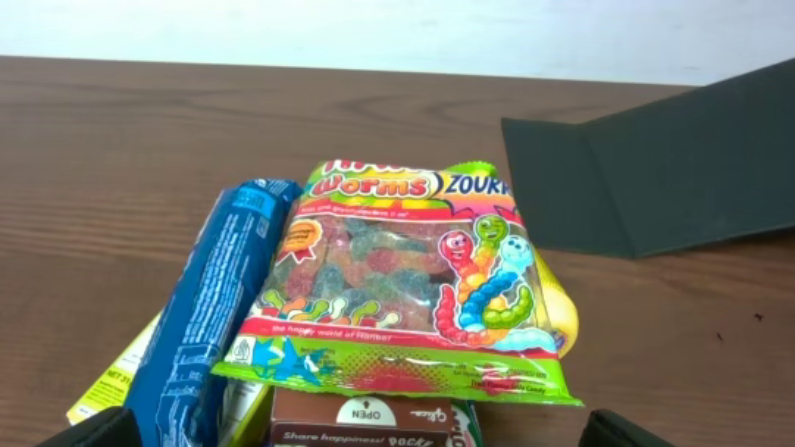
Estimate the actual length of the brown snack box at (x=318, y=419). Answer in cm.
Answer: 7.3 centimeters.
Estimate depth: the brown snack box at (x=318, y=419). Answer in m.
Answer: 0.191 meters.
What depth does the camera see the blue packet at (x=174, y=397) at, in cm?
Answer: 18.2 centimeters.
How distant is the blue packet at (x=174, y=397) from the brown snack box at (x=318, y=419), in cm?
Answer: 5.6 centimeters.
